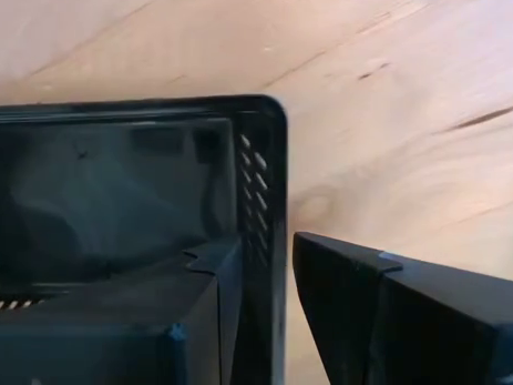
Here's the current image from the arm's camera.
From the hand camera, give the black basket located at (195, 151)'s vertical offset from the gripper centerline. In metres, please.

Up 0.017 metres

Sideways distance, fingertips to the black basket located at (195, 151), in metres?

Left 0.025 metres

remaining TCP advance to the black basket located at (195, 151), in metres?

Approximately 0.057 metres

